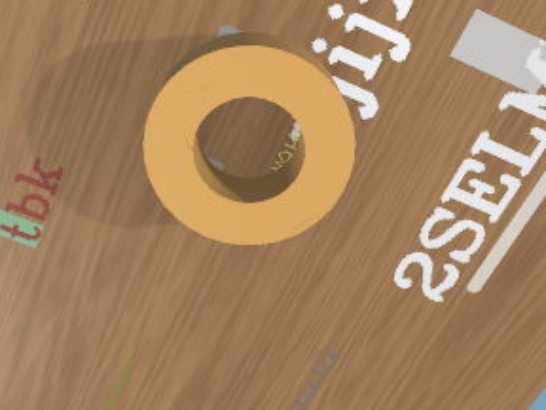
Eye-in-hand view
Under 120 mm from the camera, the spot at (266,316)? No
How far into the scene is the spot at (71,31), counting from the camera? Use a full sentence. Looking through the camera, the spot at (71,31) is about 193 mm away.
If I'm looking through this camera, how far away is the spot at (488,390)? Use a full sentence. The distance between the lens and the spot at (488,390) is 254 mm.
How do the spot at (522,6) and the spot at (61,352) compare, which is closer to the camera? Use a full sentence. Of the spot at (522,6) and the spot at (61,352), the shallower in depth is the spot at (522,6).
